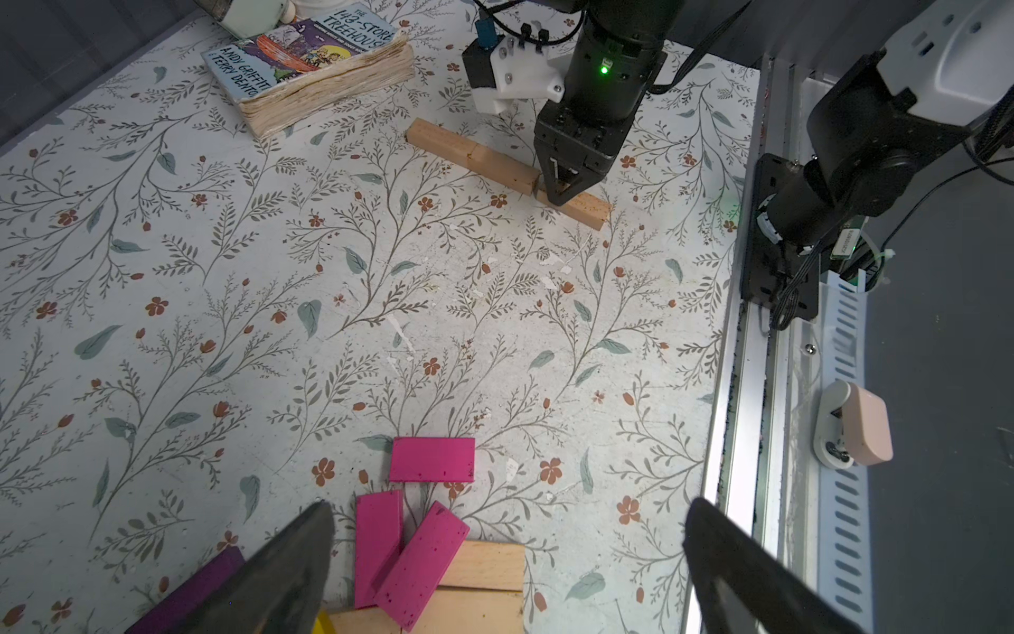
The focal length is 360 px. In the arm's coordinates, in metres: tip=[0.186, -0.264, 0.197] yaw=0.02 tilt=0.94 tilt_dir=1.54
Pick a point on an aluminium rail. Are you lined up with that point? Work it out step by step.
Aluminium rail: pixel (741, 439)
Spot straight below the gripper: (490, 510)
Error right in the picture ≈ 0.207 m
Error up in the picture ≈ 0.048 m
Picture right, in the arm's axes = (cos(yaw), sin(yaw)) = (cos(0.02), sin(0.02)) = (1.000, 0.020)
Picture up, in the arm's axes = (-sin(yaw), cos(yaw)) = (-0.020, 1.000)
Move = error right · picture right + error up · picture up = 0.207 · (1.000, 0.020) + 0.048 · (-0.020, 1.000) = (0.206, 0.052) m
Target = tip + move = (0.186, -0.264) + (0.206, 0.052) = (0.392, -0.212) m
Length of the move = √(0.206² + 0.052²) = 0.212 m
Lined up (within 0.02 m)? 0.212 ≥ 0.02, so no
